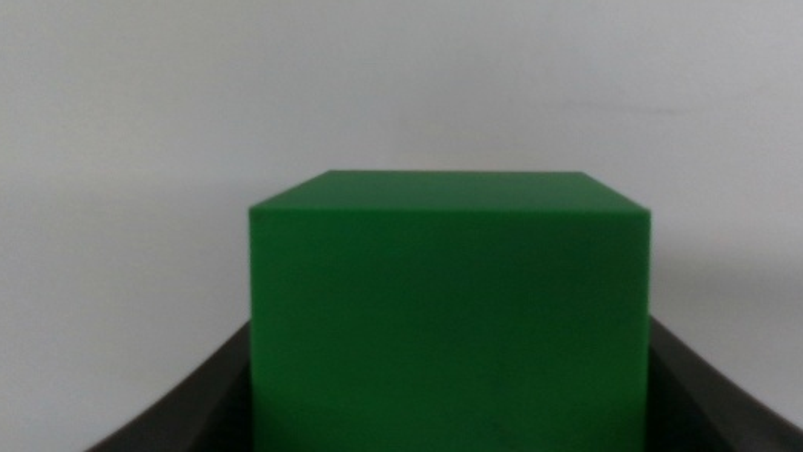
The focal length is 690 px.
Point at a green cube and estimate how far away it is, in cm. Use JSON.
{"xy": [450, 314], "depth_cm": 9.5}
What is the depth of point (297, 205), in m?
0.098
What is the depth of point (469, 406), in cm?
9.6
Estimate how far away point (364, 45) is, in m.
0.188
